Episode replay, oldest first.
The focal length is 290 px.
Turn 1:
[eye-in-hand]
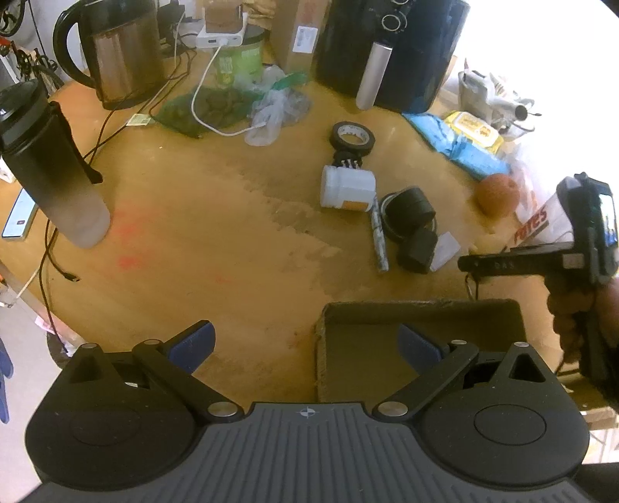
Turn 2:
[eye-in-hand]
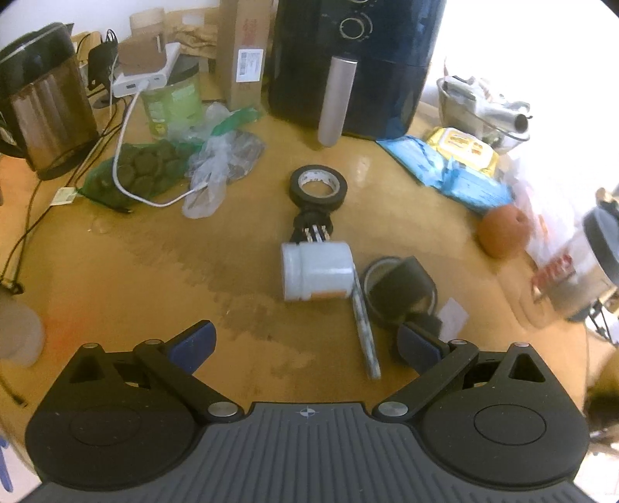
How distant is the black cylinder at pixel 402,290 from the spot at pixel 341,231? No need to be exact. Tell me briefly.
Just about 0.12 metres.
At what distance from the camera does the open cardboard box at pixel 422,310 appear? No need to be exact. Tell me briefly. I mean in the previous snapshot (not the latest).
Depth: 0.26 metres.
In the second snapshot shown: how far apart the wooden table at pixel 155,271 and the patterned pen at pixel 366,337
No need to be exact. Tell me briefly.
About 0.23 metres, straight-line.
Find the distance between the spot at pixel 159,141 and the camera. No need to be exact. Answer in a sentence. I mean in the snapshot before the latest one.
It's 0.40 metres away.
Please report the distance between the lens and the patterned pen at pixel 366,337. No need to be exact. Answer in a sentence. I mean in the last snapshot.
The camera is 0.25 metres from the patterned pen at pixel 366,337.
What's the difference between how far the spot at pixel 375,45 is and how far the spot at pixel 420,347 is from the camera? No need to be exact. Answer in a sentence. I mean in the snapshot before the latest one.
It's 0.24 metres deeper.
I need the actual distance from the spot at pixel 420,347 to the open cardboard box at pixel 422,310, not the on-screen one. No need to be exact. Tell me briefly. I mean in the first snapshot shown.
About 0.17 metres.
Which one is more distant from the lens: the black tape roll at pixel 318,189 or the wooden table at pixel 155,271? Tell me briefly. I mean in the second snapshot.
Probably the black tape roll.
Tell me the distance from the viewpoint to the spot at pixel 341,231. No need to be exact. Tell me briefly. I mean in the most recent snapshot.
Somewhere near 0.34 metres.
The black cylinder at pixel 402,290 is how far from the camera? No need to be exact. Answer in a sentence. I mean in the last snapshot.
The camera is 0.24 metres from the black cylinder at pixel 402,290.
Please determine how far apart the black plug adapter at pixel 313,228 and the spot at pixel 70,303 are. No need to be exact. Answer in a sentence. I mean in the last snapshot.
The distance is about 0.29 metres.
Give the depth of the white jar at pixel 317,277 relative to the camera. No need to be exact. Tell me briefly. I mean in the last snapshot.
Somewhere near 0.25 metres.
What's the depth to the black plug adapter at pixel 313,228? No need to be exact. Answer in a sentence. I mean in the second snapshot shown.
It's 0.29 metres away.
